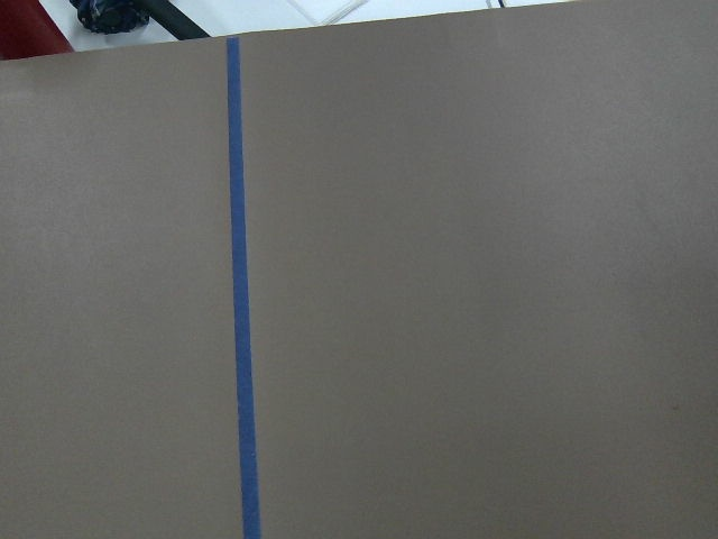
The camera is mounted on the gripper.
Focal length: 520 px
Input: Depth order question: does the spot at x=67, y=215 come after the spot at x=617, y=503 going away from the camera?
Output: yes
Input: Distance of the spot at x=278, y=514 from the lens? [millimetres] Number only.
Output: 302
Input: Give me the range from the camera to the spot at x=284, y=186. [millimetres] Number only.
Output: 372
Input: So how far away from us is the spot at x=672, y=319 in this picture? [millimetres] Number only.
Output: 333
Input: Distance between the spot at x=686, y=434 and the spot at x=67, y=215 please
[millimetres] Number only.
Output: 428
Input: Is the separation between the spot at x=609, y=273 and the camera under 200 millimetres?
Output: no
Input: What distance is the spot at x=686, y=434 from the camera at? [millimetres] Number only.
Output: 309
